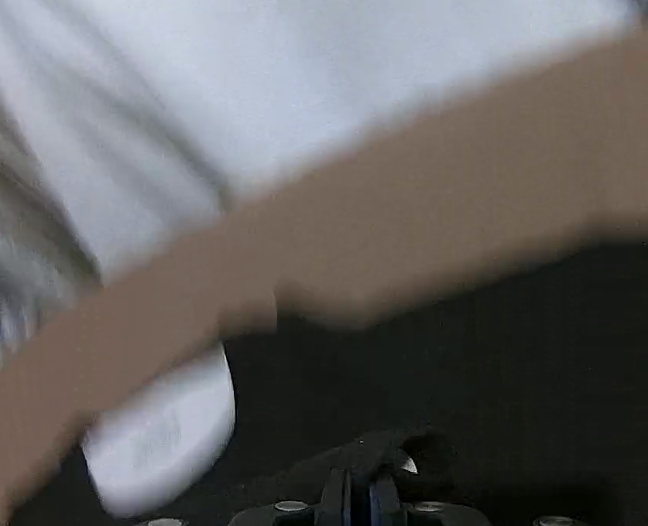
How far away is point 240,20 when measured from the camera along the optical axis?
23.63 inches

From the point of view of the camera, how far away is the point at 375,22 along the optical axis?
574 millimetres

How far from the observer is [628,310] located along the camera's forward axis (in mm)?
215

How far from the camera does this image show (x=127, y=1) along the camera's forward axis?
0.608 meters

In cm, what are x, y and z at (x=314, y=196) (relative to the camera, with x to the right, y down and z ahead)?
(-0.7, -5.2, 44.8)

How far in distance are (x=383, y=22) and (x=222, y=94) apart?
198 millimetres

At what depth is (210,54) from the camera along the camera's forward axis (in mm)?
622

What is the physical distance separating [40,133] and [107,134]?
0.539ft

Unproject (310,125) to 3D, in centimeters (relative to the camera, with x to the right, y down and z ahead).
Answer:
(-1.6, -15.7, 64.7)

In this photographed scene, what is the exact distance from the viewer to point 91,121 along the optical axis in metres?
0.789

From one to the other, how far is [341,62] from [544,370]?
47.0 centimetres

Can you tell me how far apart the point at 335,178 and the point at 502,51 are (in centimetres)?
25.8

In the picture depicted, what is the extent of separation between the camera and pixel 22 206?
1.207m

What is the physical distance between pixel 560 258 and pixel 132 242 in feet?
2.635

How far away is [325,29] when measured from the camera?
59.0 centimetres

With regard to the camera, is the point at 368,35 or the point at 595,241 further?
the point at 368,35

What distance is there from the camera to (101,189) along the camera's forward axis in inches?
35.04

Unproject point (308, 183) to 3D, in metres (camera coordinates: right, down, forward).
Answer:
(-0.013, -0.065, 0.470)

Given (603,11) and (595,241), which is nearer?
(595,241)

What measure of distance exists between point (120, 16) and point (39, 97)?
0.969ft
